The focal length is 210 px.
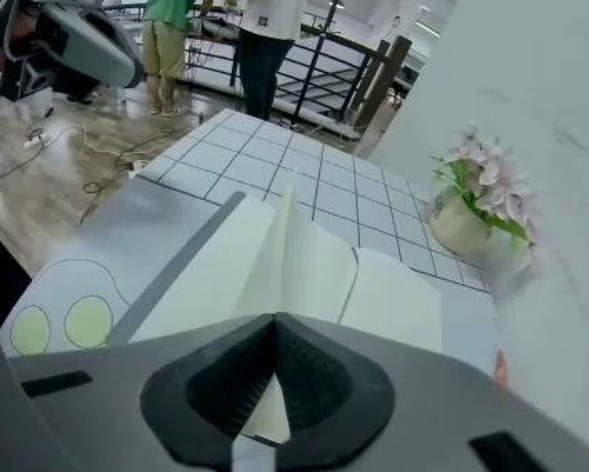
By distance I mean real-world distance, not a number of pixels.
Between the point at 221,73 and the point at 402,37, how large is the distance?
6.948 ft

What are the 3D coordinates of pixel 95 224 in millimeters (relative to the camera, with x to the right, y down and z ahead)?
(-215, -7, 170)

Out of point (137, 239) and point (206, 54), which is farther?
point (206, 54)

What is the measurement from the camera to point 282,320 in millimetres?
105

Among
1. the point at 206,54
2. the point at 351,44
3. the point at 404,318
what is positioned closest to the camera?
the point at 404,318

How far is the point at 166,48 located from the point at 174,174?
172.6cm

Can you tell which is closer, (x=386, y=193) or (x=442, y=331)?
(x=442, y=331)

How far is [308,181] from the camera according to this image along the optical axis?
0.32m

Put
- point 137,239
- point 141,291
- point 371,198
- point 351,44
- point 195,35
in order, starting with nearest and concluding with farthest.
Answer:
1. point 141,291
2. point 137,239
3. point 371,198
4. point 195,35
5. point 351,44

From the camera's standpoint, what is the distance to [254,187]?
10.88 inches

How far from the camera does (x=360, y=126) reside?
2404mm

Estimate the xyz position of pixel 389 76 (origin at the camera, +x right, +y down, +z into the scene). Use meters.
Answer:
(1.099, -1.726, 1.818)

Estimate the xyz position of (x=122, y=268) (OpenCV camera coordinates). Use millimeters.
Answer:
(-162, 35, 160)

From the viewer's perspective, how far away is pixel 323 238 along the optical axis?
256 mm

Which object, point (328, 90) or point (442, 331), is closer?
point (442, 331)

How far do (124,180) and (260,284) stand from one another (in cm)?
138.4

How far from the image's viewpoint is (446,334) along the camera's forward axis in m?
0.23

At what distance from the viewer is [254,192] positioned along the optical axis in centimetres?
27.0

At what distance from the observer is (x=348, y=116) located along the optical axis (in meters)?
2.49

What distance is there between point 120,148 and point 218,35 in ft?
3.91

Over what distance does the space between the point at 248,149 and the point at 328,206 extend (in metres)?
0.16

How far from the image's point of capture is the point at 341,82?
82.28 inches

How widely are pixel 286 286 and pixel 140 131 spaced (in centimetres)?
190.3
